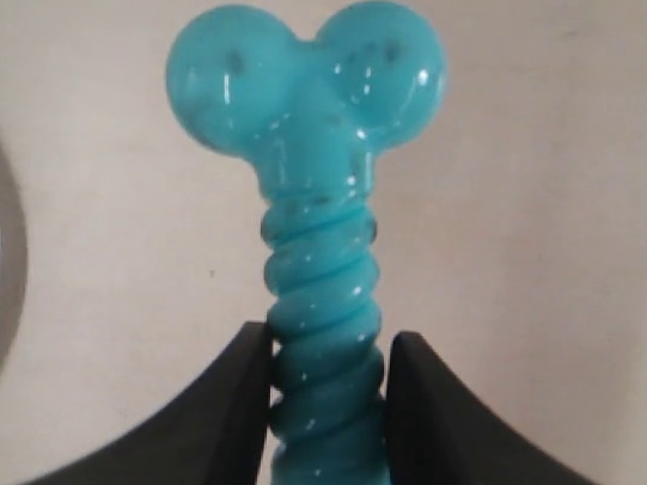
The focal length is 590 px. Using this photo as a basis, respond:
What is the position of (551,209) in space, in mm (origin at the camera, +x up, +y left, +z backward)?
(15, -107, -277)

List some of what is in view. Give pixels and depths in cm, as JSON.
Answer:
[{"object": "bone", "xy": [317, 200], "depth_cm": 10.7}]

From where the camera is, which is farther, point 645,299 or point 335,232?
point 645,299

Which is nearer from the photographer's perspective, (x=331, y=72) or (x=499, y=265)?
(x=331, y=72)

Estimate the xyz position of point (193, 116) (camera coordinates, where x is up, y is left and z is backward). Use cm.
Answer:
(2.3, 2.4, -10.7)

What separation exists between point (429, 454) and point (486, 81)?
0.217m

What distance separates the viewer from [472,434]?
3.15 inches

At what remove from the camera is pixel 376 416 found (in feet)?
0.370

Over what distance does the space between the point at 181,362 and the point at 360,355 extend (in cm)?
17.6

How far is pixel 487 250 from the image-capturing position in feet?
0.907

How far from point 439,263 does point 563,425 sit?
103 millimetres

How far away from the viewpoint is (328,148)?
108 millimetres

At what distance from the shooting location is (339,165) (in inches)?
4.26

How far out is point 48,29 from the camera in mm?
243

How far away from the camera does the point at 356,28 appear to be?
0.110 meters

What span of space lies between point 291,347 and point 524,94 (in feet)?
0.674

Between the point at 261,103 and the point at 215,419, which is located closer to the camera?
the point at 215,419

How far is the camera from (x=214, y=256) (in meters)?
0.263
